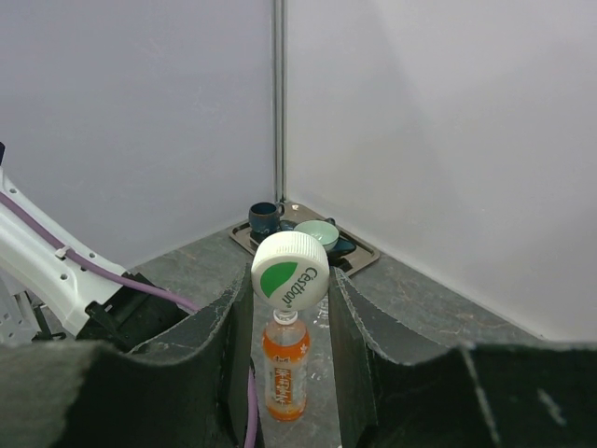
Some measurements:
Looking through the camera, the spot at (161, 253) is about 36.4 in away.
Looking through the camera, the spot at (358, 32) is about 31.5 in away.
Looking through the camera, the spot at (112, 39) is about 28.2 in away.
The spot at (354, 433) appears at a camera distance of 2.9 in.
